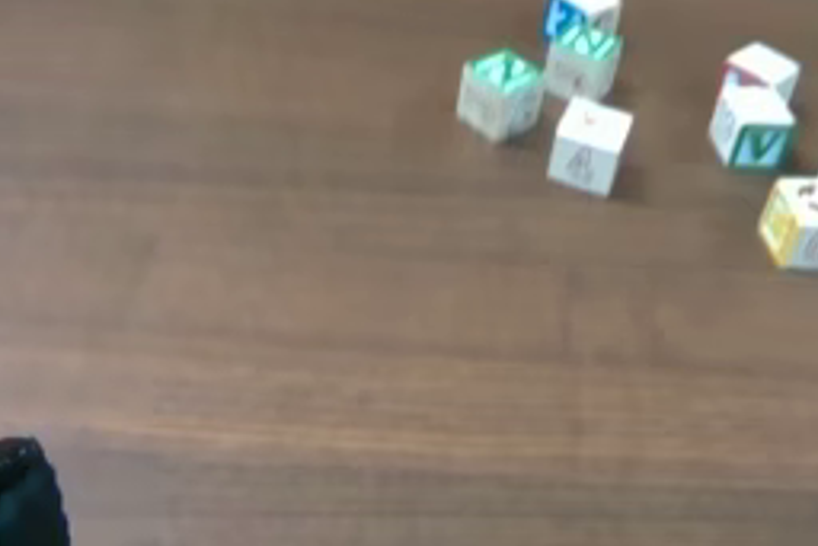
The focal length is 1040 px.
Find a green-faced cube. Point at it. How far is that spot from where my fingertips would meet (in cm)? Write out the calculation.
Where the fingertips would meet: at (552, 493), depth ≈ 9.5 cm
Green-faced cube: at (503, 78), depth ≈ 49.1 cm
Forward = object depth − fingertip depth = 49.1 − 9.5 = 39.6 cm
Right of the fingertips ≈ -2.7 cm
Down from the fingertips ≈ -5.7 cm
Straight-line distance = √(forward² + right² + down²) = √(39.6² + (-2.7)² + (-5.7)²) = 40.1 cm
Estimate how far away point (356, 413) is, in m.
0.357
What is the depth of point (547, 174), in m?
0.486
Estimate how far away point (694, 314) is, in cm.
42.8
